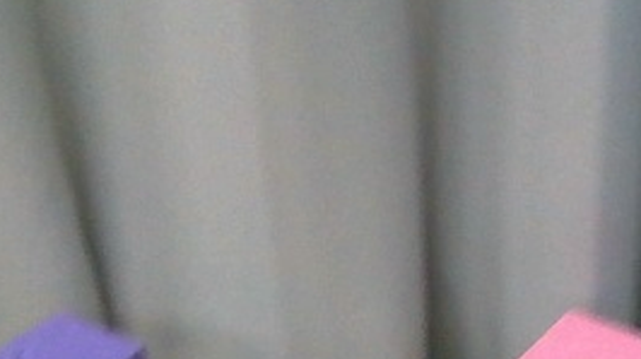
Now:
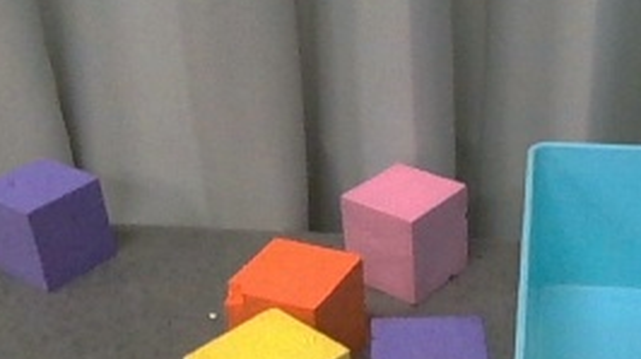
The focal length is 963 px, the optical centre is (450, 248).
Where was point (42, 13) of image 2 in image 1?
[55, 110]
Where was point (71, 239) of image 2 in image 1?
out of view
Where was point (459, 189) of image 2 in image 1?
out of view
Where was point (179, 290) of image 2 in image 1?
out of view
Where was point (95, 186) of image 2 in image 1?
out of view
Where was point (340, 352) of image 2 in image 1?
out of view
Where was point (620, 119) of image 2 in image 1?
out of view
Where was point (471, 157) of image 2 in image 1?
out of view
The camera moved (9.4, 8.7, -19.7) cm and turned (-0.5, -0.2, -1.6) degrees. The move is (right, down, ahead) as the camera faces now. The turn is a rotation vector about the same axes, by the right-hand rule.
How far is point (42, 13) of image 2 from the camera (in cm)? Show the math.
Match in image 1: (55, 110)
Lens distortion: small
Corrected for the turn = (55, 110) rotated by (0.5, 0.2, 1.6) degrees = (63, 91)
Disparity in y = 91 − 13 = 78 px
Pixels from centre = 91 − 248 = -157 px
Depth = (focal length × move down − pixels from centre × move ahead) ÷ disparity = (963 × 8.7 − (-157) × (-19.7)) ÷ 78 = (8378.1 − 3092.9) ÷ 78 = 5285.2 ÷ 78 = 67.8 cm
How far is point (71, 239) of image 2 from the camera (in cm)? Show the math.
Match in image 1: out of view, so can't triangulate
Depth ≈ 64.9 cm
